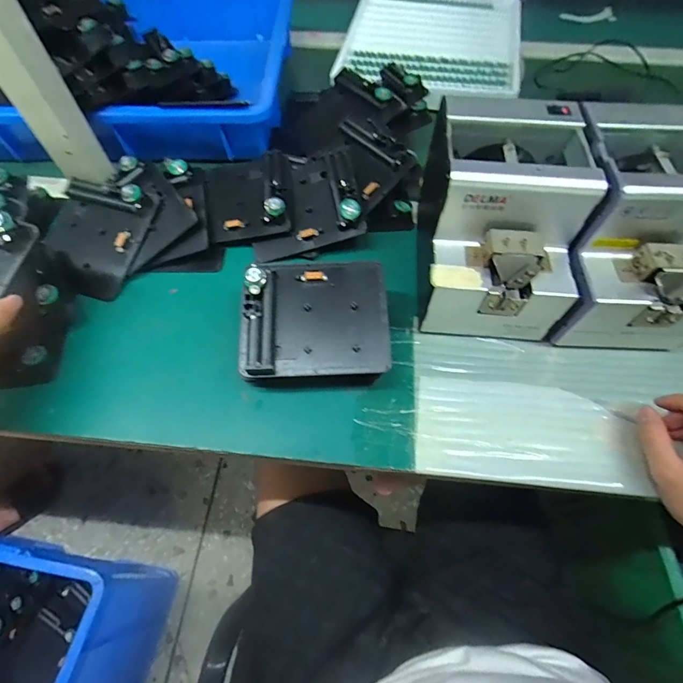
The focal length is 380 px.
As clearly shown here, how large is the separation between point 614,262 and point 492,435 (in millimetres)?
187

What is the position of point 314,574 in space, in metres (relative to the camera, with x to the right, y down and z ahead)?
(-0.033, 0.280, 0.463)

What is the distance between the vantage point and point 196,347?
398 millimetres

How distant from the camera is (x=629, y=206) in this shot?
30.0 centimetres

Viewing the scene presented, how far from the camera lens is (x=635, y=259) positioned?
33.3 centimetres

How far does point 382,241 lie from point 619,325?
10.02 inches

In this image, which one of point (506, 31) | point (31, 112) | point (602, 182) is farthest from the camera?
point (506, 31)

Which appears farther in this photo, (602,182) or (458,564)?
(458,564)

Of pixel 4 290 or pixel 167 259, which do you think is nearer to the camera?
pixel 4 290

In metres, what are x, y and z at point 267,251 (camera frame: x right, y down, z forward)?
(-0.087, -0.105, 0.448)

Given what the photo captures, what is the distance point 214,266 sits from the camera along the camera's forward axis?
445 millimetres

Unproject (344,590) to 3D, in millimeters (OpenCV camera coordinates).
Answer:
(4, 291, 450)

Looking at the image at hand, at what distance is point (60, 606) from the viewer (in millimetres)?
794

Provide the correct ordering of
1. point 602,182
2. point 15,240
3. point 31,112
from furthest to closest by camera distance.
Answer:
point 31,112
point 15,240
point 602,182

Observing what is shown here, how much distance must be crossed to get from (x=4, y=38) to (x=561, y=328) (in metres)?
0.58

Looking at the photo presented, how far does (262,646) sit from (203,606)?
0.58 meters

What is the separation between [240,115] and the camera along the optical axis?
19.12 inches

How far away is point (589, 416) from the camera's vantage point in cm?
35.8

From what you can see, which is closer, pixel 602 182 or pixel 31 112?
pixel 602 182

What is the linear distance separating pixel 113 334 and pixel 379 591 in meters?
0.43

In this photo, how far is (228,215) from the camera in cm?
46.4

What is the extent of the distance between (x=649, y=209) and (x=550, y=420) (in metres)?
0.19

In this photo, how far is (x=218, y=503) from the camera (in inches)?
41.14
